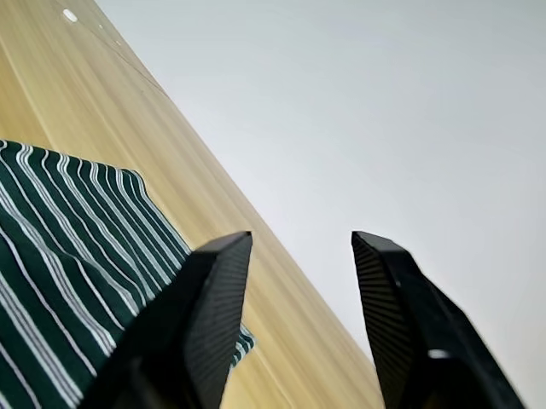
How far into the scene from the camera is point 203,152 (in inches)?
25.66

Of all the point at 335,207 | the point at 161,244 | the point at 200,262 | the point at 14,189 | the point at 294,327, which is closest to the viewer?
the point at 200,262

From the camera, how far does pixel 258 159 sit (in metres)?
0.659

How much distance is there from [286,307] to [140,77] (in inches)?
24.48

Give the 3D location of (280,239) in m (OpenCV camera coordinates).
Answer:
(0.005, 0.053, 0.673)

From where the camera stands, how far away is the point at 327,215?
0.644m

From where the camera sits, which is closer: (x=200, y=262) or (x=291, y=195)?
(x=200, y=262)

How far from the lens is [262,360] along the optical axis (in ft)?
1.047

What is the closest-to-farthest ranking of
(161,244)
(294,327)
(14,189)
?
(14,189) < (161,244) < (294,327)

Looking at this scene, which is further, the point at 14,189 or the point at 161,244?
the point at 161,244

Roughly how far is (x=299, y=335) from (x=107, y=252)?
0.335 metres

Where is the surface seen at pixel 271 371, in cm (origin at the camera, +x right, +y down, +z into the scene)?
(-0.9, 19.0, 32.3)

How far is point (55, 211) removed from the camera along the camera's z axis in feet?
0.672

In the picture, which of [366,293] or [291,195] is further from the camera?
[291,195]

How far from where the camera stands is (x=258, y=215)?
67.8cm

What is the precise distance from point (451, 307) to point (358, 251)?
0.110 ft

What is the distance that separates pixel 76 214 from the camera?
0.222 m

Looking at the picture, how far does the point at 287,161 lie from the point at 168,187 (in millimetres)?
326

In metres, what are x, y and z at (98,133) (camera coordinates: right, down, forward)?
(-0.239, -0.113, 0.344)

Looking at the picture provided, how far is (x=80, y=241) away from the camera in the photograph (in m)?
0.207

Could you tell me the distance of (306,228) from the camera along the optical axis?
659mm

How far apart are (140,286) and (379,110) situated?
23.19 inches

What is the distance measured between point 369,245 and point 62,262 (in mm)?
194
